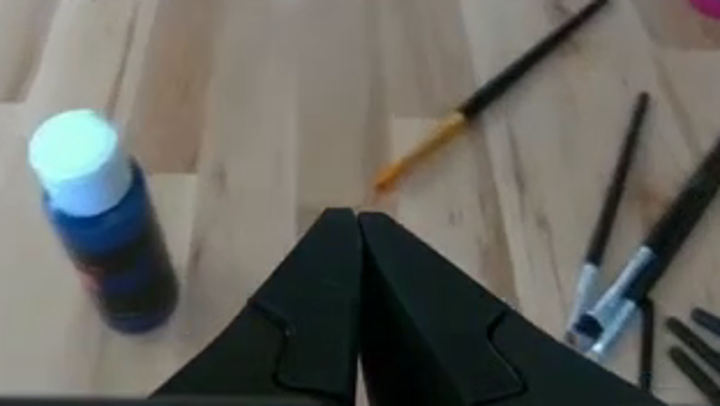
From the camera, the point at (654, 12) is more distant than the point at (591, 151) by 54 mm.
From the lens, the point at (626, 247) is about 317 mm away.
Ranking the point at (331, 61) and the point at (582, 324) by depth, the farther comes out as the point at (331, 61).
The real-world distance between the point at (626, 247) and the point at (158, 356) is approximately 191 mm.
